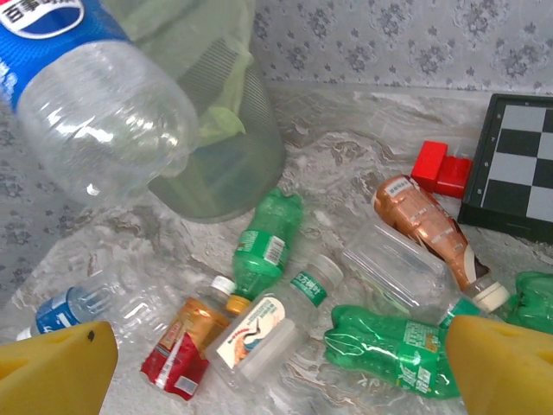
Question: What lateral offset do the fingertips have to make up to be aligned with the small red block @ <444, 169> in cm?
Answer: Right 20.8 cm.

Question: If the end effector travels 40 cm straight along where it's pointed, does it stop short of the brown bottle @ <423, 225>?
Answer: Nope.

Question: Camera view: the bin @ <219, 138> left or right of the gripper?
Answer: Left.

Question: Give the depth of the small red block @ <444, 169> relative to the camera. (in cm)
Answer: 41.8 cm.

Question: What's the left-right separation from the fingertips to the brown bottle @ <423, 225> in cm?
Answer: Right 15.1 cm.

